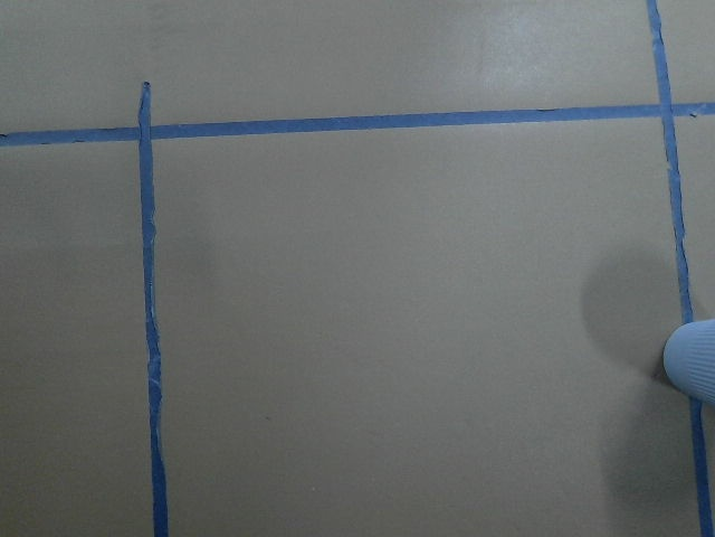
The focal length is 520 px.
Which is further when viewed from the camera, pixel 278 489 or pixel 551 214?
pixel 551 214

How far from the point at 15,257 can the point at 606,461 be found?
0.457 meters

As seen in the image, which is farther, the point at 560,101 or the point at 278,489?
the point at 560,101

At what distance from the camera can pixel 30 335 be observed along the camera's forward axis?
0.369 meters

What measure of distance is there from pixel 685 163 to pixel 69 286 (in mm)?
474

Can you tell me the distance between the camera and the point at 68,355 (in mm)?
370

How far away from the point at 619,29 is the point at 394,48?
180 millimetres

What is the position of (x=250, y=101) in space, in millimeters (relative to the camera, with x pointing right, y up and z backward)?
(-80, 127, -389)

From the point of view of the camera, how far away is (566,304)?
0.393 m

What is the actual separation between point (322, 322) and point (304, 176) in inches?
4.32

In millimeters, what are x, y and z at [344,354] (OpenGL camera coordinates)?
(-10, -60, -381)

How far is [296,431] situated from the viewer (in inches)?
14.77

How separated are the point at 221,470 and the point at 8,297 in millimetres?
196

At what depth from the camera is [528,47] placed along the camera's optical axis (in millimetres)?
405

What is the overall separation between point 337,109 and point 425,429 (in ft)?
0.809

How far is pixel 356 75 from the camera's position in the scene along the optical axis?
1.297 feet

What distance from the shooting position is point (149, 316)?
0.375 metres

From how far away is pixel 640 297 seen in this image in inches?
15.59

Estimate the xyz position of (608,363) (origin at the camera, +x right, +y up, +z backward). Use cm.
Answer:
(18.9, -6.9, -39.1)

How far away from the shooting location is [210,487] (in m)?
0.369

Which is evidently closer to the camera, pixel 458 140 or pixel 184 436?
pixel 184 436
